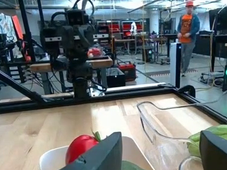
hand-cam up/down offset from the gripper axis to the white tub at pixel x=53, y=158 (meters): 0.117 down
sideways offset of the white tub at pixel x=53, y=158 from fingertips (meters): 0.140 to the left
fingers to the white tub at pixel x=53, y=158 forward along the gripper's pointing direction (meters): 0.151
